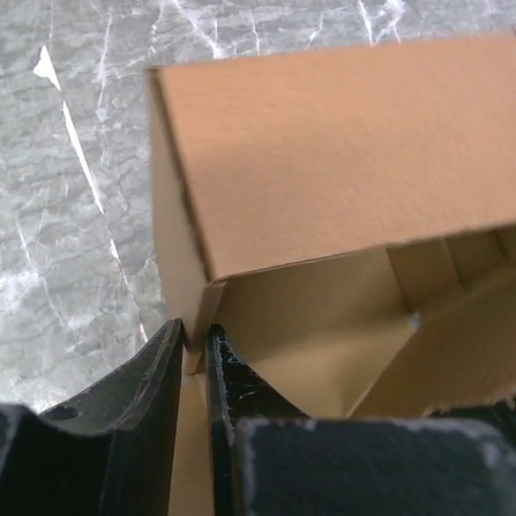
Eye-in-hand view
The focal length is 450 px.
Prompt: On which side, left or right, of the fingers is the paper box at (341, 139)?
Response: right

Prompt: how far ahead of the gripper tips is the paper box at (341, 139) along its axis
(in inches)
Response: 0.4

